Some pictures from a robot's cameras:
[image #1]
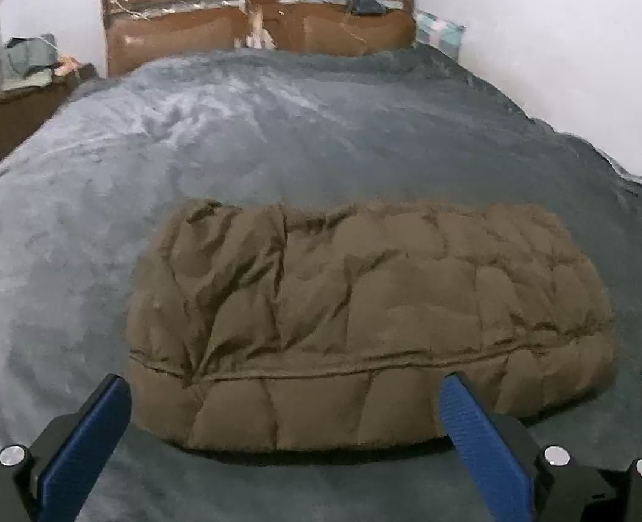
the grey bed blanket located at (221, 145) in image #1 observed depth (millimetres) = 793
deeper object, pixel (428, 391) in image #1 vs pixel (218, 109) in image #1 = pixel (218, 109) in image #1
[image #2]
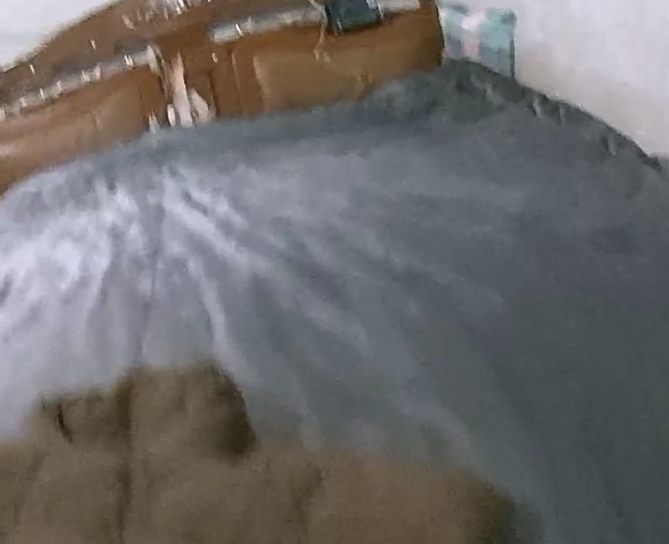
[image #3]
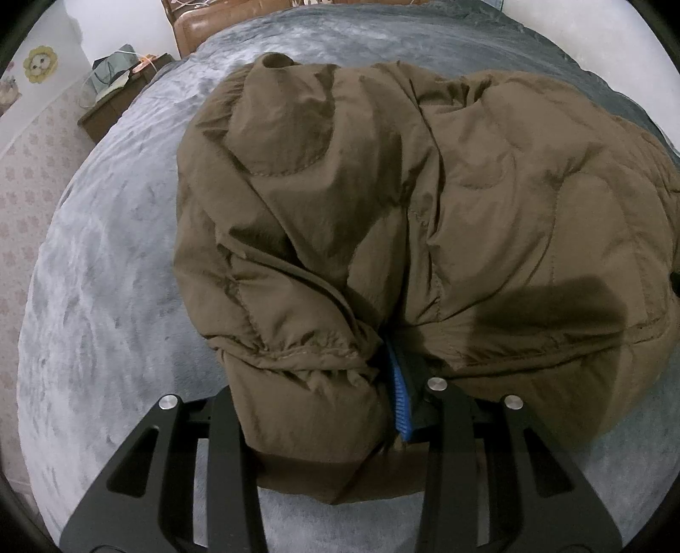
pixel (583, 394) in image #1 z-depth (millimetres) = 299
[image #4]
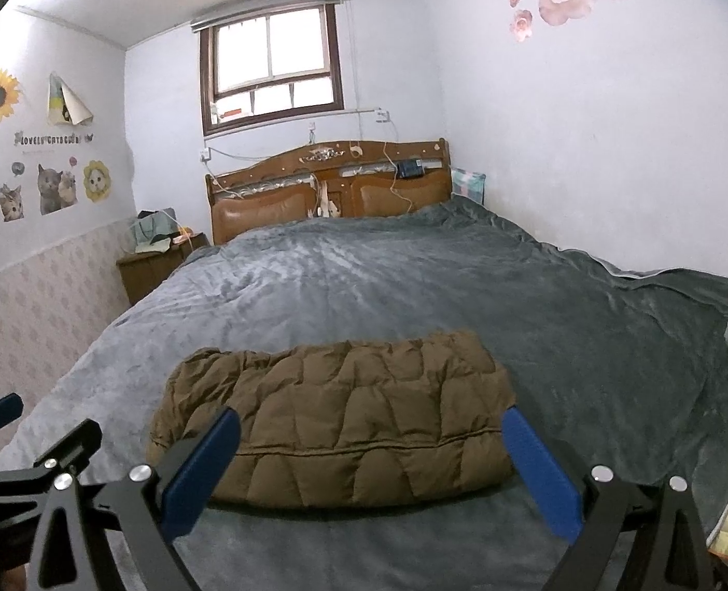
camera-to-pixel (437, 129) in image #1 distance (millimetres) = 966
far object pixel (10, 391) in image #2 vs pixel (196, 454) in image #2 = pixel (10, 391) in image #2
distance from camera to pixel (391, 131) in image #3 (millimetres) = 97
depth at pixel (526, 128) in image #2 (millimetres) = 1145
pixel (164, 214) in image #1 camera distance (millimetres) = 559
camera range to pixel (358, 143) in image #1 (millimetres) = 832
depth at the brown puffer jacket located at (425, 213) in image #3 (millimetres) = 101
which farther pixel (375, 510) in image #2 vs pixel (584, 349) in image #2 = pixel (584, 349) in image #2
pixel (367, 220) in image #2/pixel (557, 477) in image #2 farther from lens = pixel (367, 220) in image #2
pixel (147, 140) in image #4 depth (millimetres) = 1874
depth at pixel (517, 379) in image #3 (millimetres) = 93
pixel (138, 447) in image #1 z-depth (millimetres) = 272
